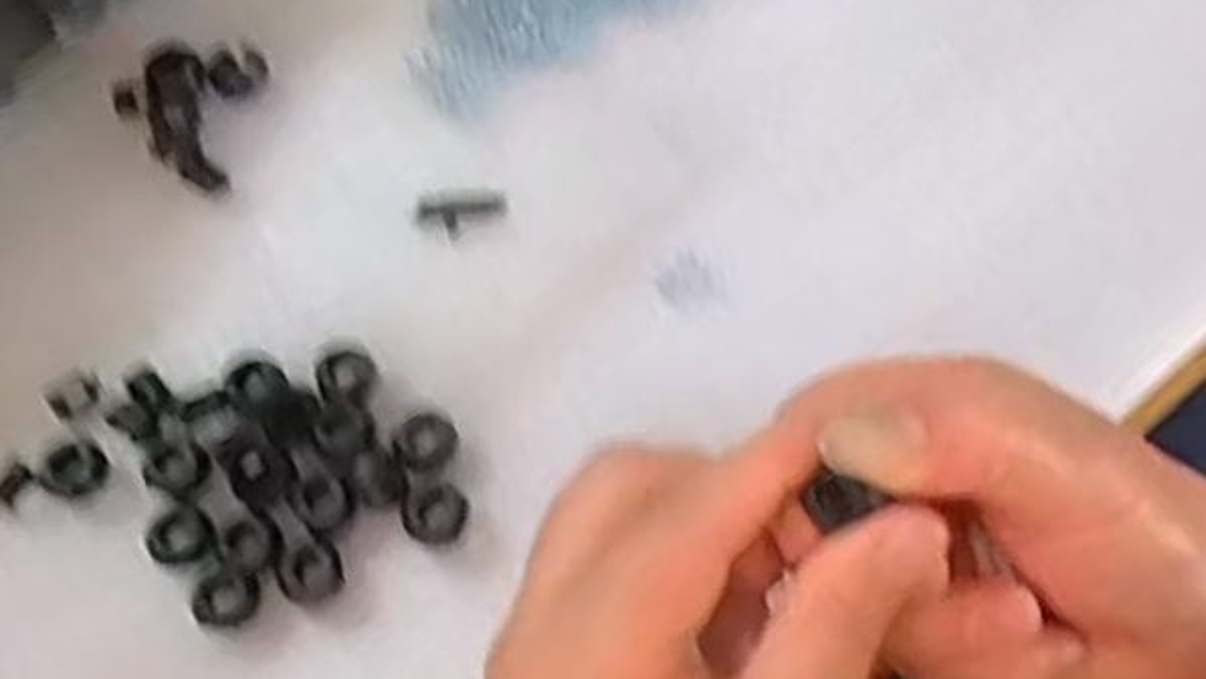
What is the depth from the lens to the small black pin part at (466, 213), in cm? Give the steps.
Edges: (414, 219), (506, 209)
Physical span across the view ~ 2.7 cm
Apparent span = sqrt((506 - 414)**2 + (219 - 209)**2) = 93 px
Focal length ~ 1360 px
Distance = focal length * physical span / apparent span = 1360 * 2.7 / 93 = 39.5 cm
